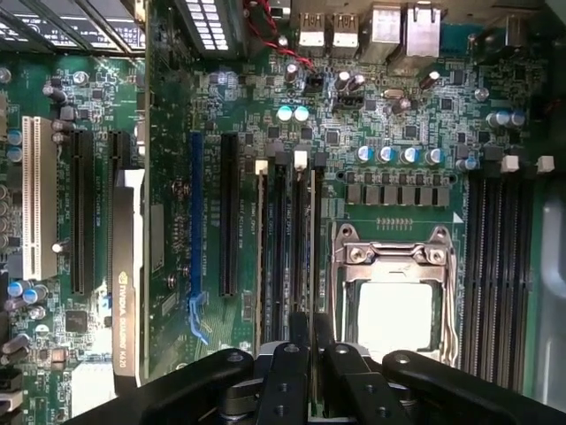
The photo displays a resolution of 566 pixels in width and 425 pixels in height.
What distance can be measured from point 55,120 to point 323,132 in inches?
5.67

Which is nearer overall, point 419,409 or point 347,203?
point 419,409

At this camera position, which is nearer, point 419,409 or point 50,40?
point 419,409

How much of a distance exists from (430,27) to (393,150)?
2.45 inches

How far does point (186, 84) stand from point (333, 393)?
150 millimetres

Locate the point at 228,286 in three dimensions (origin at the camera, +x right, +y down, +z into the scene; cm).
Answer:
(-3.0, 4.0, 19.7)

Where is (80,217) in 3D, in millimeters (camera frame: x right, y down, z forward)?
(-109, 0, 187)

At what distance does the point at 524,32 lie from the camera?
179 mm

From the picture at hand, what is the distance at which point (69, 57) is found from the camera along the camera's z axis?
191mm

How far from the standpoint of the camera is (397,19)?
0.558 feet

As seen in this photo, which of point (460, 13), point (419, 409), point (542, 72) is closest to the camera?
point (419, 409)

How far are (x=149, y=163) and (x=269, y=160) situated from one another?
0.255 feet

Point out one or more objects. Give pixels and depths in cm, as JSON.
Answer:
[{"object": "motherboard", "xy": [177, 239], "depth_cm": 16.3}, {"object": "CPU socket", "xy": [396, 292], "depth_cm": 19.8}]

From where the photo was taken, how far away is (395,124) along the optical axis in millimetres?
200

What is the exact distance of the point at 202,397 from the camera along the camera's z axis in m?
0.088

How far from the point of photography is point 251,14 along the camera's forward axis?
0.172 meters

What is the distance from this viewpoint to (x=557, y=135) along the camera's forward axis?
0.198 metres

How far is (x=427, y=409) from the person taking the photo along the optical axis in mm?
93
